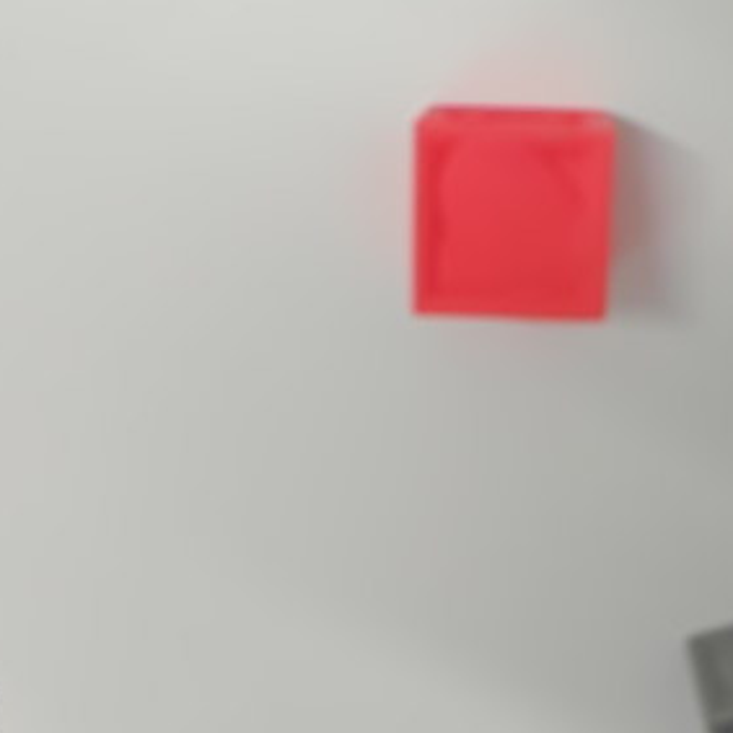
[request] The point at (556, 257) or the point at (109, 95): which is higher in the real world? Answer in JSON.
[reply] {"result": "point at (556, 257)"}
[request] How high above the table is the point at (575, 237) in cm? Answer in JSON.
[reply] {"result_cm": 5.1}
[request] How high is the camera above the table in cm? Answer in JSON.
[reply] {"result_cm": 40.7}
